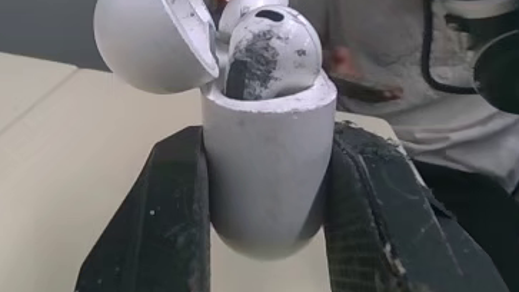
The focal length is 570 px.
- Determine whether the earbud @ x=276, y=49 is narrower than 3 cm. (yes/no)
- Yes
